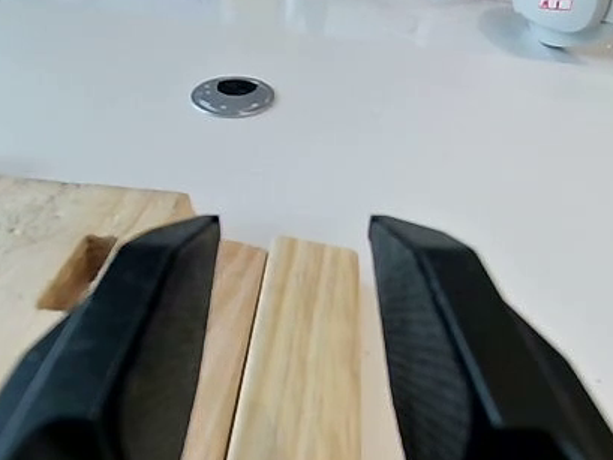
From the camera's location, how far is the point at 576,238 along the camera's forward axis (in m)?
0.219

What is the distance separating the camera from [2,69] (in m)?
0.329

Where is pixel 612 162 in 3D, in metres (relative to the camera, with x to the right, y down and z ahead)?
(0.174, -0.039, 0.269)

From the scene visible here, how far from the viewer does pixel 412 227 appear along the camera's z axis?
9.1 centimetres

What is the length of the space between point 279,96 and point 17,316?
0.223 m

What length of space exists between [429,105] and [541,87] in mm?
95

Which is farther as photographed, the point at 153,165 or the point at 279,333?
the point at 153,165

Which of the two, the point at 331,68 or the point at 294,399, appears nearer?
the point at 294,399

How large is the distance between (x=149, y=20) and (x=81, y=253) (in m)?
0.336

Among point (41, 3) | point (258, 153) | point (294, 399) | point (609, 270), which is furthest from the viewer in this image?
point (41, 3)

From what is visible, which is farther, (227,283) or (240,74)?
(240,74)

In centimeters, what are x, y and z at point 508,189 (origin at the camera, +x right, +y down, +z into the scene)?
(10.6, -2.2, 24.5)

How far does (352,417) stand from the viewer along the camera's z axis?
0.130 metres

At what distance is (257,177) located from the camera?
24.4cm

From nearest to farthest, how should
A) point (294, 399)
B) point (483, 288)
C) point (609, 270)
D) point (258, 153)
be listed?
point (483, 288), point (294, 399), point (609, 270), point (258, 153)

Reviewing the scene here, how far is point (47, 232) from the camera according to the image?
17.1cm

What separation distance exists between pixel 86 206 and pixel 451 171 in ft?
0.616

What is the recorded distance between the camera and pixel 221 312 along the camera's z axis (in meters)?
0.154

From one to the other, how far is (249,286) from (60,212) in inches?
3.40

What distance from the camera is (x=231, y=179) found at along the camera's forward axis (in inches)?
9.50

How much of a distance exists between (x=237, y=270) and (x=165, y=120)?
15.8cm

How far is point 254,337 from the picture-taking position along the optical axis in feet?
0.482

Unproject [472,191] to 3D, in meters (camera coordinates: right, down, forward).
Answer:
(0.087, -0.021, 0.243)
